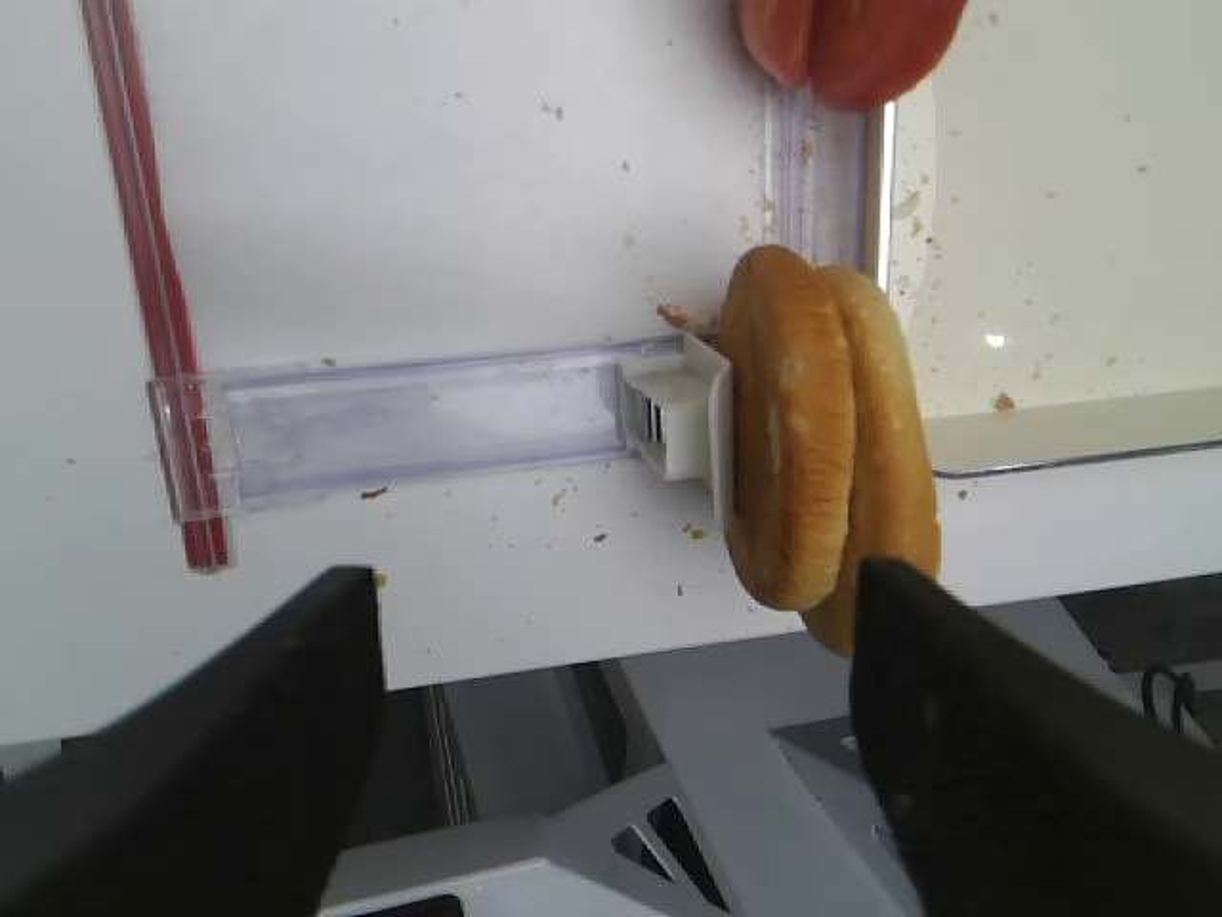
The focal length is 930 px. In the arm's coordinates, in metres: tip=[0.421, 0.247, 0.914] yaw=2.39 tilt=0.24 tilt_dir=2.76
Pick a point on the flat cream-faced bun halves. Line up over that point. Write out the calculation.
Flat cream-faced bun halves: pixel (823, 449)
Going straight down, the gripper lands at: (490, 370)
Offset right in the image ≈ 0.055 m
Offset up in the image ≈ 0.002 m
Image right, in the arm's axes = (cos(yaw), sin(yaw)) = (cos(2.39), sin(2.39)) = (-0.731, 0.683)
Image up, in the arm's axes = (-sin(yaw), cos(yaw)) = (-0.683, -0.731)
Move = offset right × image right + offset up × image up = 0.055 × (-0.731, 0.683) + 0.002 × (-0.683, -0.731) = (-0.042, 0.036) m
Goal = tip + move = (0.421, 0.247) + (-0.042, 0.036) = (0.379, 0.283) m
Distance to move = √((-0.042)² + 0.036²) = 0.055 m
Lined up before the move (within 0.02 m)? 0.055 ≥ 0.02, so no
